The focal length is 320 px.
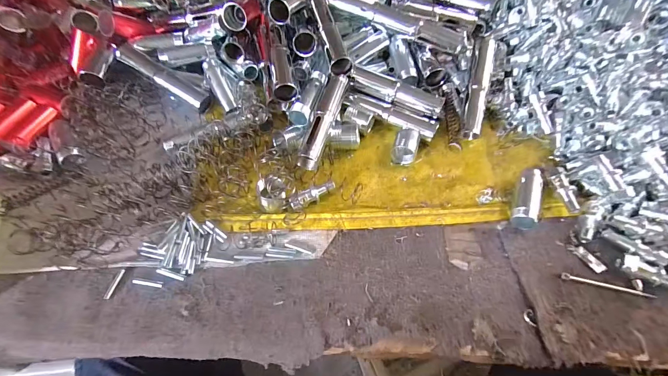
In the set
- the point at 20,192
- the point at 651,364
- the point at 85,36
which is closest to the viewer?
the point at 651,364

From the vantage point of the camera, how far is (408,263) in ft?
1.036

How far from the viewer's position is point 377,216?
0.339 meters

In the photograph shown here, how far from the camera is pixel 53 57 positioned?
43.4 cm

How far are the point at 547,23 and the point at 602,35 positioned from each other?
0.220ft

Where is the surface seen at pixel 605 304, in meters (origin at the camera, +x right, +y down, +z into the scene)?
(0.254, 0.109, 0.295)

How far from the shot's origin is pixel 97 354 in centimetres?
26.9

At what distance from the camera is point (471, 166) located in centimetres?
38.0

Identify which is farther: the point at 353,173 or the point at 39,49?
the point at 39,49

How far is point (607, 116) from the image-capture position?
0.360 meters

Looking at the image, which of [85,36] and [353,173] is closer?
[353,173]

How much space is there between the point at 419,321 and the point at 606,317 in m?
0.174

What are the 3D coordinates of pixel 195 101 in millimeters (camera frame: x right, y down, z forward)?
(-173, -109, 393)

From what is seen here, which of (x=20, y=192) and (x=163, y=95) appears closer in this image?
(x=20, y=192)

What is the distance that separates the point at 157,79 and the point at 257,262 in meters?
0.266

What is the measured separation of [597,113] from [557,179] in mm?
94

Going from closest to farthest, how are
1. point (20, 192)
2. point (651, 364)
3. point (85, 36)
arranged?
1. point (651, 364)
2. point (20, 192)
3. point (85, 36)

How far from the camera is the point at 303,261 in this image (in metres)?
0.312

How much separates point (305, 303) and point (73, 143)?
318 mm

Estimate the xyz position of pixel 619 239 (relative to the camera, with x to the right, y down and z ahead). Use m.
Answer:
(0.288, 0.052, 0.319)

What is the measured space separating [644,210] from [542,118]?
5.52 inches

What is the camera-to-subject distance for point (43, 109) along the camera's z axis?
1.232 ft

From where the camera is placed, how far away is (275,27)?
398 mm
